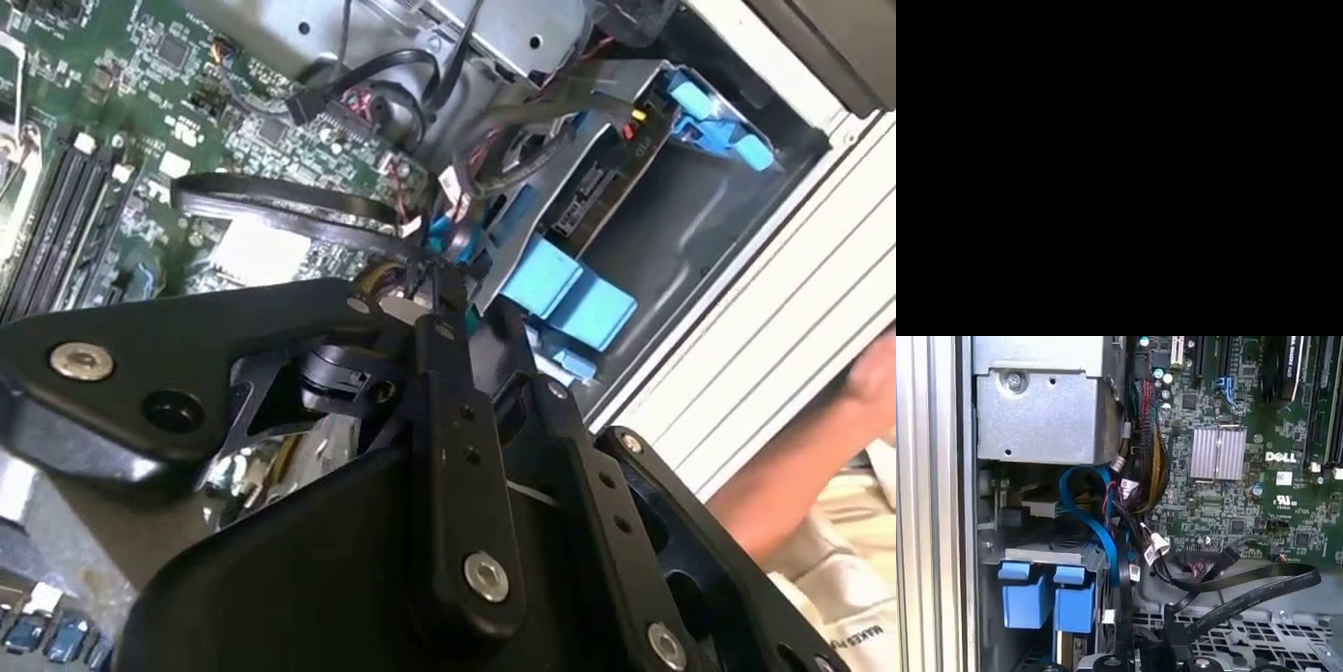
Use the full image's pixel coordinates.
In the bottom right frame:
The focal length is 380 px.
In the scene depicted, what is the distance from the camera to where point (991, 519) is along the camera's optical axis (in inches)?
8.97

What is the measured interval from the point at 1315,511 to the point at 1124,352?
0.212m

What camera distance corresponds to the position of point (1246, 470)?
1.093 ft

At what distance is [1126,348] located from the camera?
300mm

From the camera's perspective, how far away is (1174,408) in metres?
0.330

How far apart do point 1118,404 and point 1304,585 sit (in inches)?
6.95

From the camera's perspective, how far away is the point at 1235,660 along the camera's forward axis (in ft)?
0.932

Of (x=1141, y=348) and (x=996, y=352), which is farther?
(x=1141, y=348)

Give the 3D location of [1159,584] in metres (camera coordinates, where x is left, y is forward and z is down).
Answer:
(-0.038, 0.365, 0.077)

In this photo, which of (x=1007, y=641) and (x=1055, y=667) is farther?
(x=1007, y=641)

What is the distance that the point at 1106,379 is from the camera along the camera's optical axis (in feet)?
0.683

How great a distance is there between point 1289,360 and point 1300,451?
10.1cm

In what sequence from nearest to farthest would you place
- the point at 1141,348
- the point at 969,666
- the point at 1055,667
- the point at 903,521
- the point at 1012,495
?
the point at 1055,667 < the point at 969,666 < the point at 1012,495 < the point at 1141,348 < the point at 903,521

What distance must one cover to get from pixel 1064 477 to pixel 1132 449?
0.084 meters

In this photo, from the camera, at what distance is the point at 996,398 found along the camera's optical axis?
0.646 feet

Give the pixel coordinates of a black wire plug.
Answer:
(1151, 657)

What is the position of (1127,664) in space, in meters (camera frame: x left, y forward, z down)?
(-0.002, 0.110, 0.047)

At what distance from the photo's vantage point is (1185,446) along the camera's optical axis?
1.094 ft
